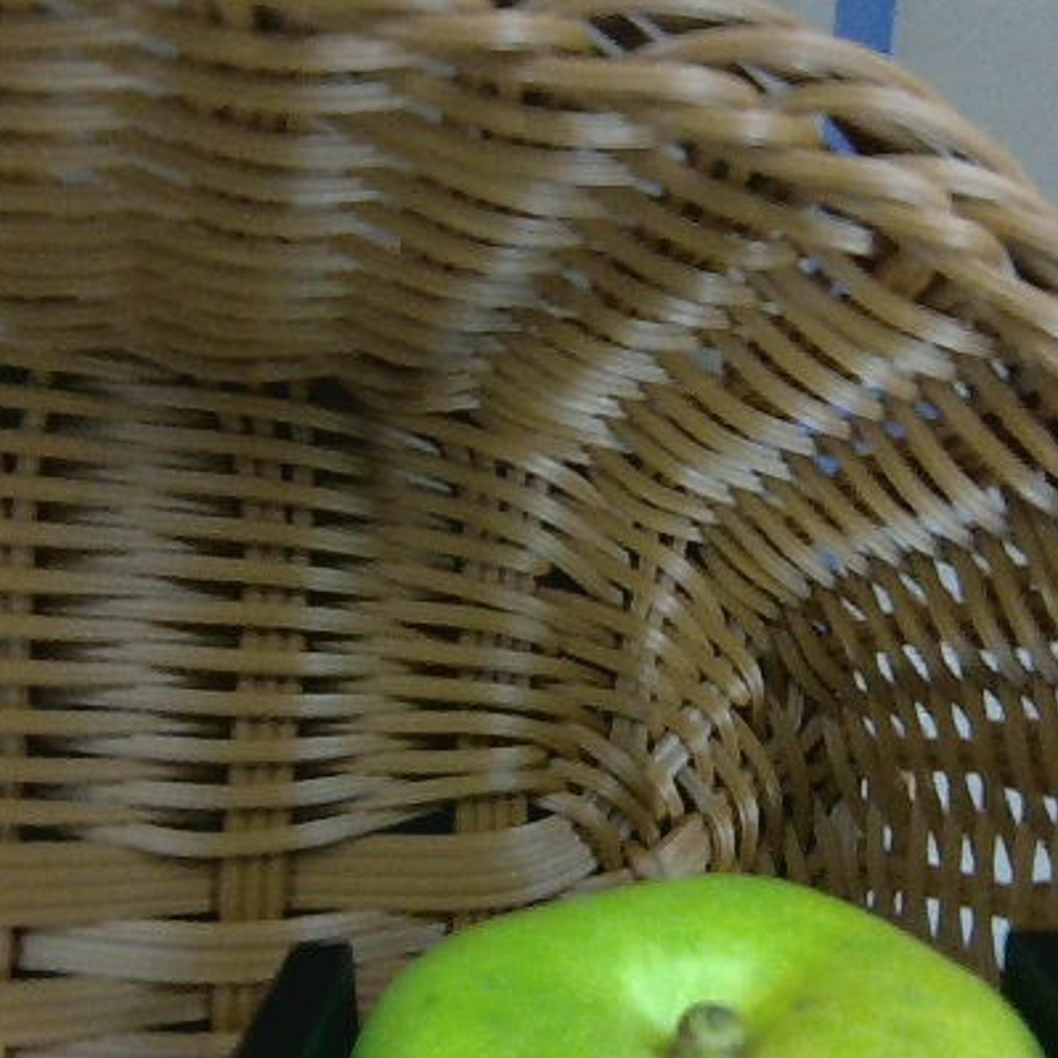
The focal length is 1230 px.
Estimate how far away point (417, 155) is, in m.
0.127
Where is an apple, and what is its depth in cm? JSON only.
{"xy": [719, 1022], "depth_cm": 12.7}
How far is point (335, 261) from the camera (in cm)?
14.1
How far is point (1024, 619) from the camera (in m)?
0.162
